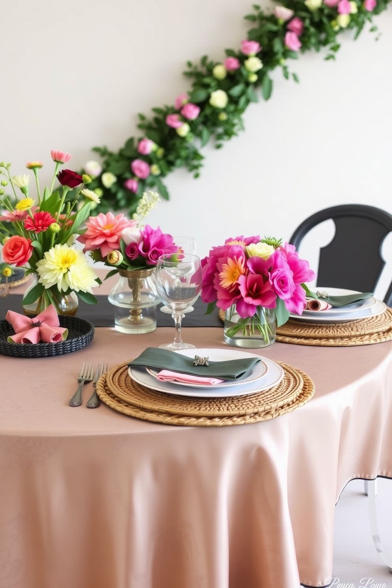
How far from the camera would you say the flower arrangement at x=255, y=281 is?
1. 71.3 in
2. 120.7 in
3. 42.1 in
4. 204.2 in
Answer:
1
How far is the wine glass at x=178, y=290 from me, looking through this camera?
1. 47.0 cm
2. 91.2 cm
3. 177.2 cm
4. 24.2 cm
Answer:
3
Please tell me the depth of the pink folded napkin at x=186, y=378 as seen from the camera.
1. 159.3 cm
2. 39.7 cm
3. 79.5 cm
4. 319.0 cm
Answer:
1
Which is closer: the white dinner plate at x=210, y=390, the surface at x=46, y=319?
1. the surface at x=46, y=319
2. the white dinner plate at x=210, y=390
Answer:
2
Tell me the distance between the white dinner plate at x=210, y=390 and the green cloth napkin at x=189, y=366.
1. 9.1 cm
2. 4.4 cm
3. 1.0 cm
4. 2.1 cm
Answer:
1
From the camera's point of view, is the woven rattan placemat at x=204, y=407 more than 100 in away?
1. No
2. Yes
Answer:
1
